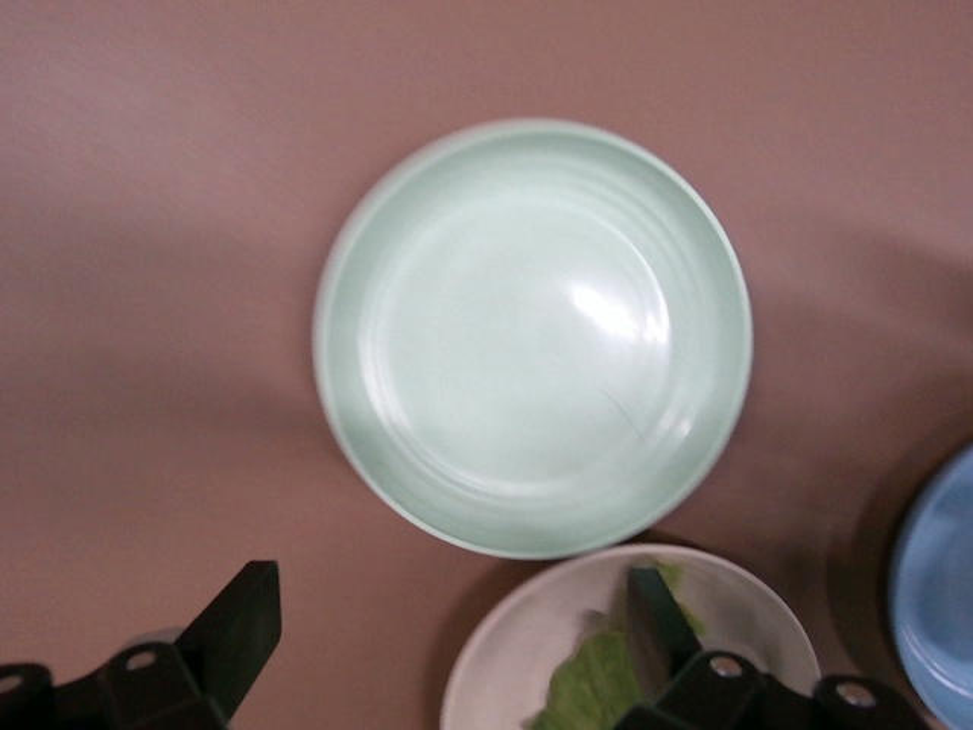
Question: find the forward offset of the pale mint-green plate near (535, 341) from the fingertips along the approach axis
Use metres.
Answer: Approximately 0.128 metres

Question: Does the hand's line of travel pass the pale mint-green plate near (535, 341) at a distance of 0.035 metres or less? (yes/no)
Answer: No

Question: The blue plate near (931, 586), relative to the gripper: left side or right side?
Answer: Right

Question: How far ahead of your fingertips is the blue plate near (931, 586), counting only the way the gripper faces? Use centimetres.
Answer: Approximately 14.9 centimetres

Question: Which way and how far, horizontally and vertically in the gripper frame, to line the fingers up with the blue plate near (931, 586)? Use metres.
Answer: Right by 0.250 metres, down by 0.068 metres

